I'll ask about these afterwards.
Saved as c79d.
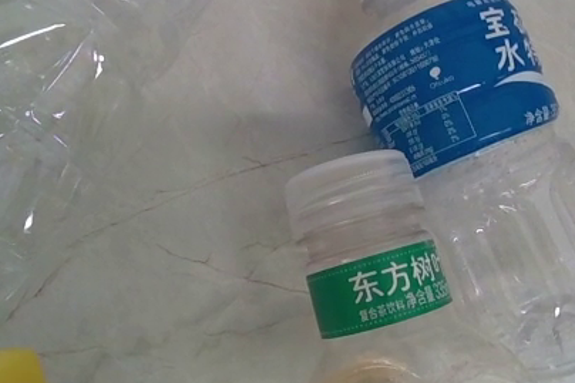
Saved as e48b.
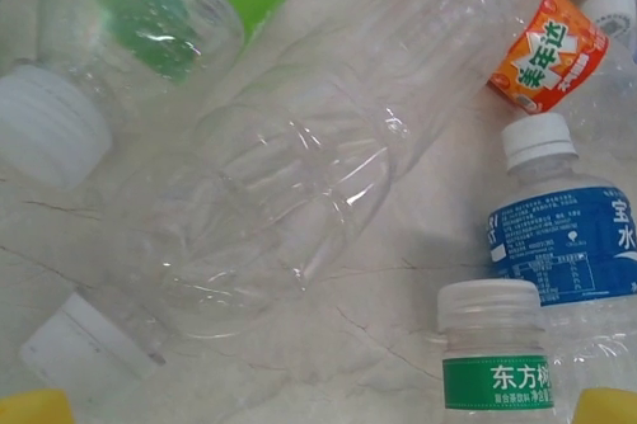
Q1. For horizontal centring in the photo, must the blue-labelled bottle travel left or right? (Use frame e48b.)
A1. left

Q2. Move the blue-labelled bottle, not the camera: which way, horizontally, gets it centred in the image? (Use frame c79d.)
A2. left

